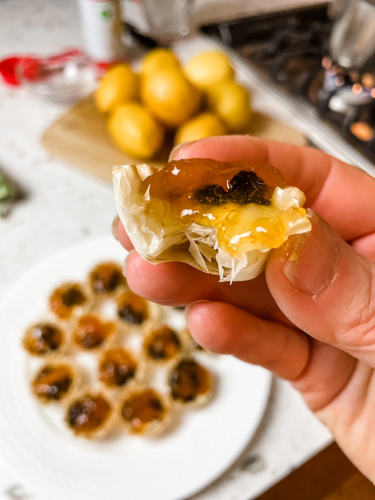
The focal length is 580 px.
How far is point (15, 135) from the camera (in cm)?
69.6
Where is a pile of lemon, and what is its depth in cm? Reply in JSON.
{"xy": [171, 101], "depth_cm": 62.9}
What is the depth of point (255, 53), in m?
0.774
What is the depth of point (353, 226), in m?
0.492
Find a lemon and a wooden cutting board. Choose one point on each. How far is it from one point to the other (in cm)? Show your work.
Lemon: at (170, 96), depth ≈ 62.8 cm
Wooden cutting board: at (103, 154), depth ≈ 65.8 cm
Gap across the image ≈ 9.5 cm
Depth gap = 65.8 − 62.8 = 3.0 cm
Straight-line distance = √(gap across the image² + depth gap²) = √(9.5² + 3.0²) = 10.0 cm
